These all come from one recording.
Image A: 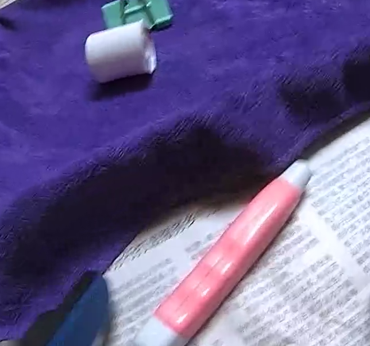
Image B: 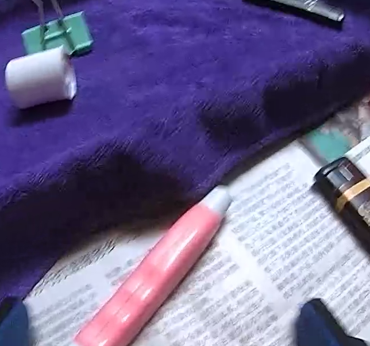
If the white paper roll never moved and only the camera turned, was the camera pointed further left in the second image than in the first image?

No

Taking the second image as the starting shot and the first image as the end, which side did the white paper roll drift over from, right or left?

Left

